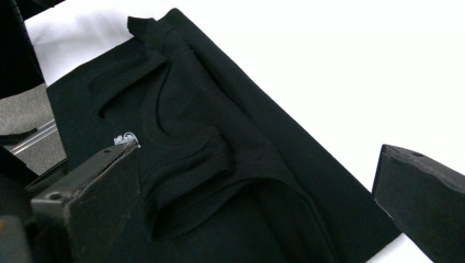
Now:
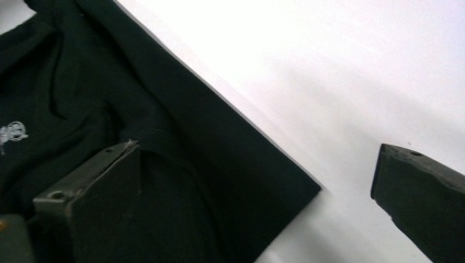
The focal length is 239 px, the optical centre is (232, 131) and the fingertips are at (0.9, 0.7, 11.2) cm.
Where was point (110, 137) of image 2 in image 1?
[230, 161]
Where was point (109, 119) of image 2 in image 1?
[226, 146]
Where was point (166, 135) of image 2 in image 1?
[280, 165]
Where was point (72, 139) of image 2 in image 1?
[200, 158]
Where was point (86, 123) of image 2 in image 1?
[207, 146]
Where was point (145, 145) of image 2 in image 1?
[266, 172]
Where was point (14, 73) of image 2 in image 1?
[127, 91]
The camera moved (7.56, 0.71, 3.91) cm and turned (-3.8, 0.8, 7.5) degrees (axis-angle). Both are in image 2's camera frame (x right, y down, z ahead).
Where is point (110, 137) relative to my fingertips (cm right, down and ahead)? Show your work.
Match in image 1: (230, 161)
Lens distortion: small
Without the rotation = (230, 161) rotated by (3.8, -0.8, -7.5) degrees = (230, 145)
Parallax in x = 230 - 110 = 120 px
Pixels from centre = 230 - 232 = -2 px
Depth = (focal length · move right - pixels from centre · move ahead) / parallax = (239 · 7.56 - (-2) · 3.91) / 120 = (1806.84 - (-7.82)) / 120 = 1814.66 / 120 = 15.1 cm
Right of the camera = (x - centre x) · depth / focal length = (110 - 232) · 15.1 / 239 = -7.7 cm
Down from the camera = (y - centre y) · depth / focal length = (137 - 131) · 15.1 / 239 = 0.4 cm
From the fingertips = (right, down, depth) - fingertips = (-7.7, 0.4, 15.1) - (0.9, 0.7, 11.2) = (-8.6, -0.3, 3.9) cm
Between the fingers? no
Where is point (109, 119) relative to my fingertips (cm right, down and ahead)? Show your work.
Match in image 1: (226, 146)
Lens distortion: small
Without the rotation = (226, 146) rotated by (3.8, -0.8, -7.5) degrees = (224, 131)
Parallax in x = 224 - 109 = 115 px
Pixels from centre = 224 - 232 = -8 px
Depth = (focal length · move right - pixels from centre · move ahead) / parallax = (239 · 7.56 - (-8) · 3.91) / 115 = (1806.84 - (-31.28)) / 115 = 1838.12 / 115 = 16.0 cm
Right of the camera = (x - centre x) · depth / focal length = (109 - 232) · 16.0 / 239 = -8.2 cm
Down from the camera = (y - centre y) · depth / focal length = (119 - 131) · 16.0 / 239 = -0.8 cm
From the fingertips = (right, down, depth) - fingertips = (-8.2, -0.8, 16.0) - (0.9, 0.7, 11.2) = (-9.1, -1.5, 4.8) cm
Between the fingers? no
